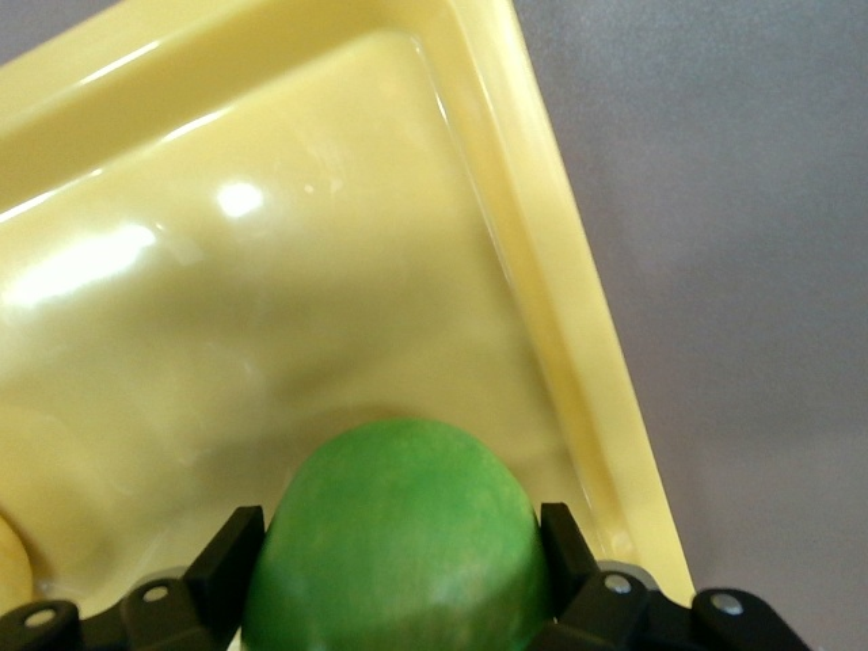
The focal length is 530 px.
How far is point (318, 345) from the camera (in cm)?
18.3
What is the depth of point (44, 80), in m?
0.136
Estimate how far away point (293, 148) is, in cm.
16.2
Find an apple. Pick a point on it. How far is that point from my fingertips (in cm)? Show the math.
Where the fingertips would meet: at (402, 518), depth ≈ 16.4 cm
Apple: at (402, 545), depth ≈ 11.2 cm
Forward = object depth − fingertip depth = 11.2 − 16.4 = -5.2 cm
Right of the fingertips ≈ 0.3 cm
Down from the fingertips ≈ -1.3 cm
Distance = √(forward² + right² + down²) = √((-5.2)² + 0.3² + (-1.3)²) = 5.4 cm
